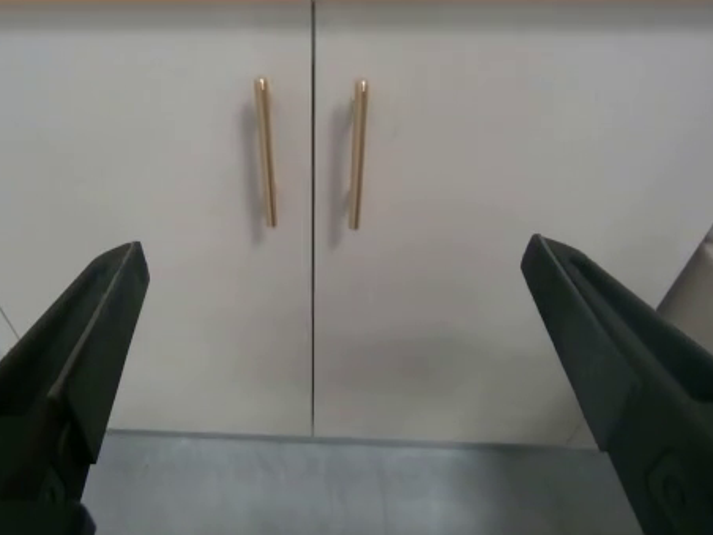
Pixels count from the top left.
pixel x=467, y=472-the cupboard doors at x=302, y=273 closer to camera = cupboard doors at x=302, y=273
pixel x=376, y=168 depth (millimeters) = 488
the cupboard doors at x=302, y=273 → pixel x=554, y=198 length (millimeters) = 269
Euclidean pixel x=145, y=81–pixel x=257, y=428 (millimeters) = 552
